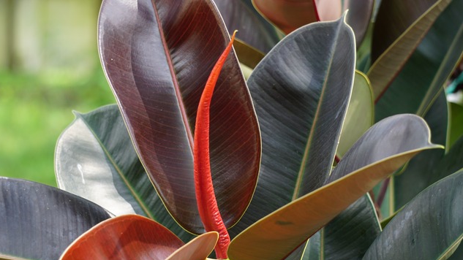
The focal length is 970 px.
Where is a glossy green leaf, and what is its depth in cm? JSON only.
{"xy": [300, 115], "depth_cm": 69.4}
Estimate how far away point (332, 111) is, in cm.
67.3
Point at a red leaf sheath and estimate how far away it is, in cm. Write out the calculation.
Location: (205, 163)
Endpoints: (218, 258), (233, 32)
Apparent size = √((233 - 218)² + (258 - 32)²) = 226 px
Actual size ≈ 14.0 cm
Distance = focal length × actual size / apparent size = 970 × 14.0 / 226 = 60.1 cm
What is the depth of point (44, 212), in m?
0.650
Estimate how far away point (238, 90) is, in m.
0.654
